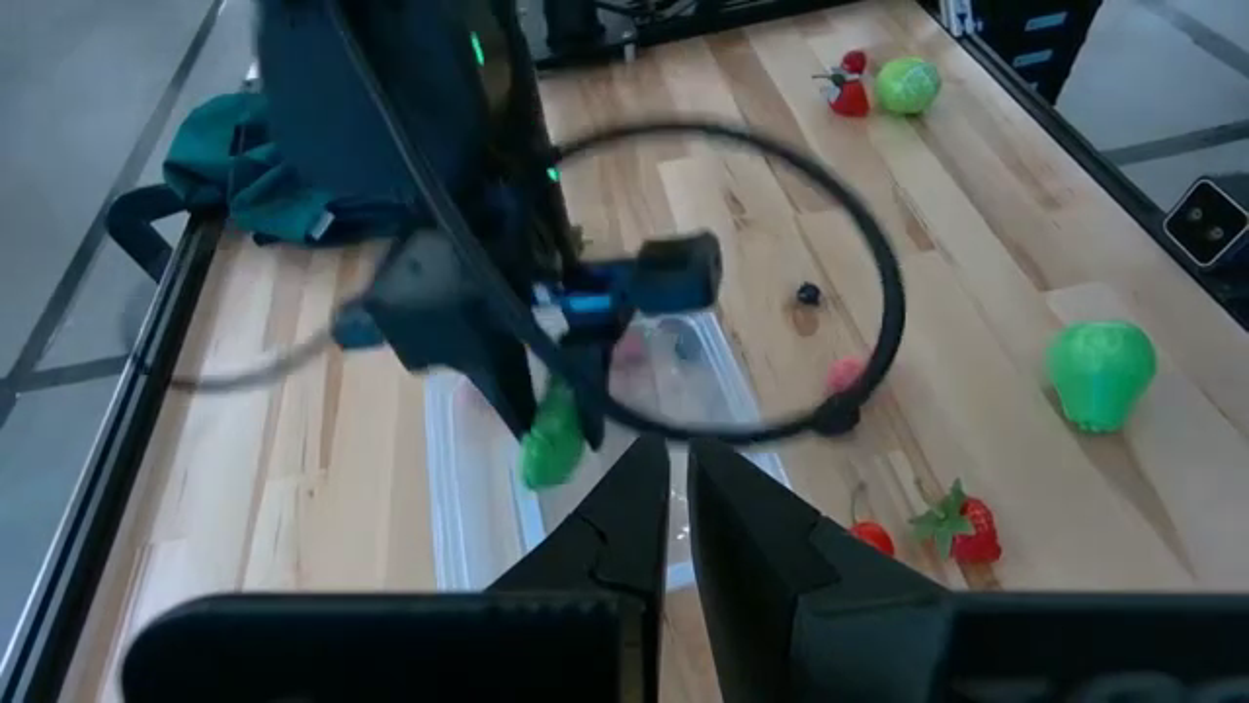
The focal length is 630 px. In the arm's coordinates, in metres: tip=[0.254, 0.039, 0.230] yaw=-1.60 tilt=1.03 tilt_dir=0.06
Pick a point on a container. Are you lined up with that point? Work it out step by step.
Container: at (684, 381)
Spot straight below the gripper: below the image
Offset right in the image ≈ -0.012 m
Offset up in the image ≈ 0.199 m
Image right, in the arm's axes = (cos(yaw), sin(yaw)) = (cos(-1.60), sin(-1.60)) = (-0.029, -1.000)
Image up, in the arm's axes = (-sin(yaw), cos(yaw)) = (1.000, -0.029)
Move = offset right × image right + offset up × image up = -0.012 × (-0.029, -1.000) + 0.199 × (1.000, -0.029) = (0.199, 0.006) m
New position = tip + move = (0.254, 0.039) + (0.199, 0.006) = (0.453, 0.045) m
Length of the move = √(0.199² + 0.006²) = 0.199 m
Lined up (within 0.02 m)? 0.199 ≥ 0.02, so no
